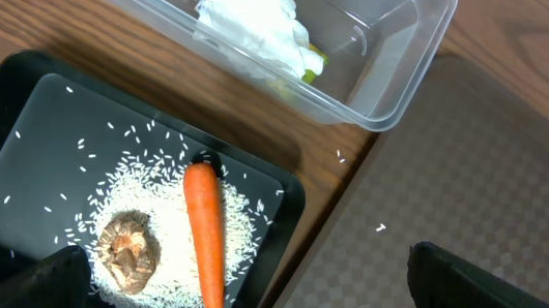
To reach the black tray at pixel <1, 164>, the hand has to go left.
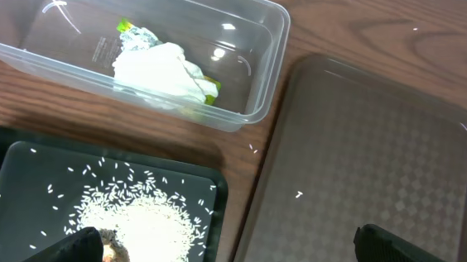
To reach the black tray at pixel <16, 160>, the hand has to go left.
